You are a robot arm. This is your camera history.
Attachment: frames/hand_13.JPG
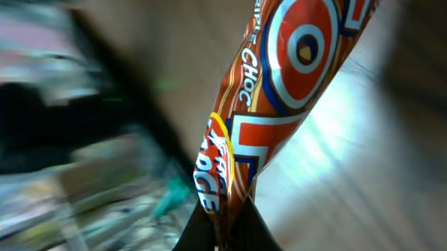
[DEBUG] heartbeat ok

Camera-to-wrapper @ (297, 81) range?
Roughly 6.9 centimetres from the viewpoint.
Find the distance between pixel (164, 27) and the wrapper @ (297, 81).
~22.0 centimetres
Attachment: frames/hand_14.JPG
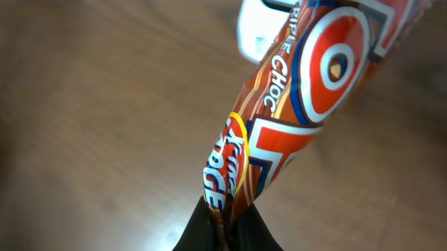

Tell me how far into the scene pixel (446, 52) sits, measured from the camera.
Its depth is about 22.2 centimetres.
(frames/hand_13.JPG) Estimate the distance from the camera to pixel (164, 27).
Its depth is about 25.1 centimetres.
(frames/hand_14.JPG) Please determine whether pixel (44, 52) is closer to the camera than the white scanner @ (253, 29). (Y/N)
N.
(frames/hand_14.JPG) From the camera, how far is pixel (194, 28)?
About 27.5 centimetres.
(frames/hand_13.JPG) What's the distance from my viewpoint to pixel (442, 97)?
I'd estimate 11.7 centimetres.
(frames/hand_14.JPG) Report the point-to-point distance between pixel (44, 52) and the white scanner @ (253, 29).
roughly 28.1 centimetres
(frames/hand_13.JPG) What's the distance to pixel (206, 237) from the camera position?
About 6.5 centimetres.
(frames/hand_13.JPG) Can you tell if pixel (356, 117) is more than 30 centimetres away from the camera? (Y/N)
N.
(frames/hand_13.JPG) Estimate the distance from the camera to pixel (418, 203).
About 13.9 centimetres from the camera.
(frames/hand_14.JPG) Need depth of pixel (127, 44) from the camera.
Around 29.0 centimetres.
